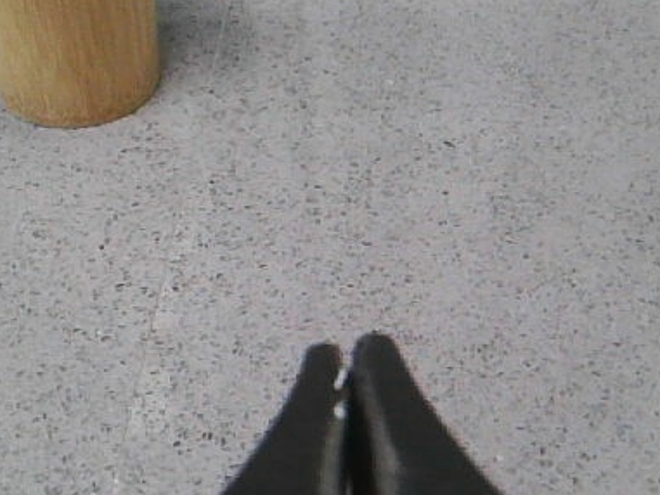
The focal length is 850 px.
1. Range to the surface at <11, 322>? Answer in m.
Its depth is about 0.335 metres.
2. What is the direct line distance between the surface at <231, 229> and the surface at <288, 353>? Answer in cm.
They're about 6.7 centimetres apart.
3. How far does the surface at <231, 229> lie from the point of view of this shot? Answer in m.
Depth: 0.371 metres.
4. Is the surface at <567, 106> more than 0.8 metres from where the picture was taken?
nope
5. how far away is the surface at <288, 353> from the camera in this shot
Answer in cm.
The surface at <288, 353> sits about 33.4 centimetres away.
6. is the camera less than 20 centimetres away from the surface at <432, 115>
nope
